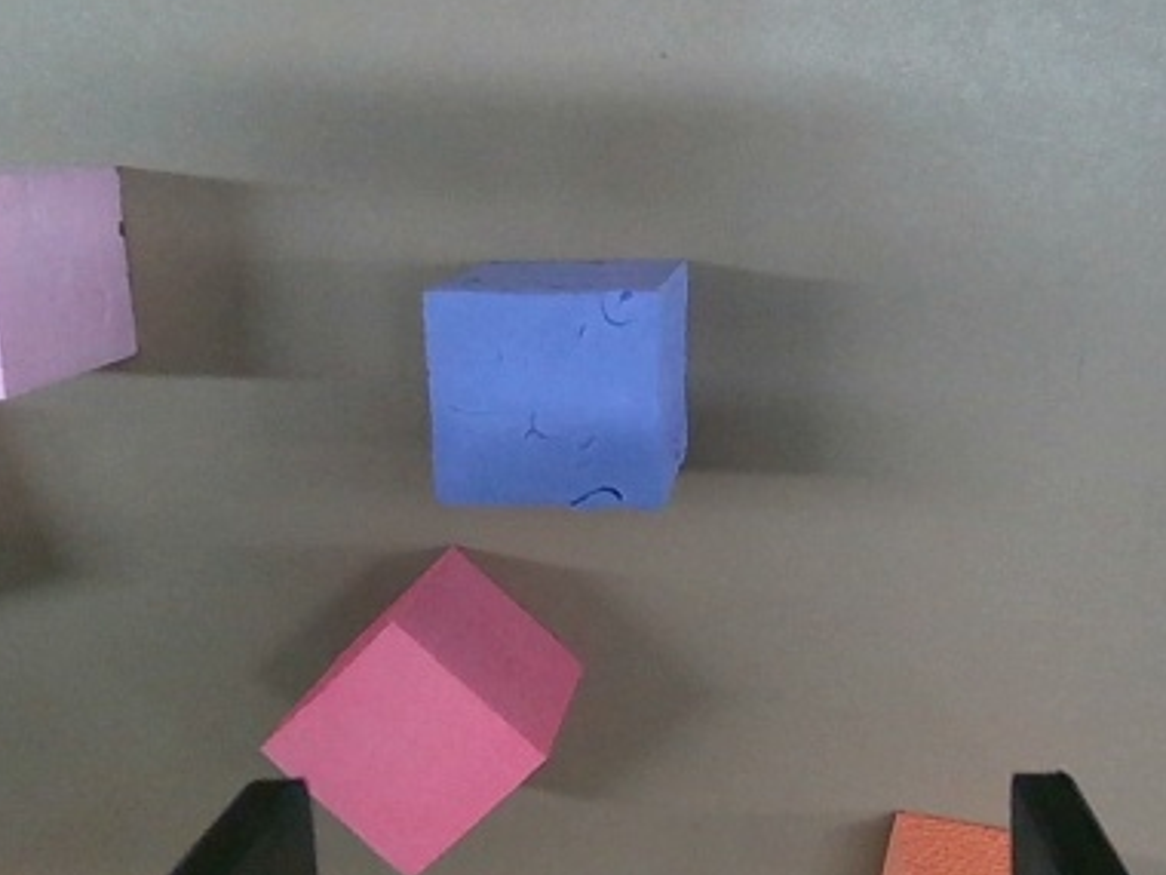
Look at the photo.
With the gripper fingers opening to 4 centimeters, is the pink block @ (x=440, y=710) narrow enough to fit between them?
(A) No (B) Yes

A

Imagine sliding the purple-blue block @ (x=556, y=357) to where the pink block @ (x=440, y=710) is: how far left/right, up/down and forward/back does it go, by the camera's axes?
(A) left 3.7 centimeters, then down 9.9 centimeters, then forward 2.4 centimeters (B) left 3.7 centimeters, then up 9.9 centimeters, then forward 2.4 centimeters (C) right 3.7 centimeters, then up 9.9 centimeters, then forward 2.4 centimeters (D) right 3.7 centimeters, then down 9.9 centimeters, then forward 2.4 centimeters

A

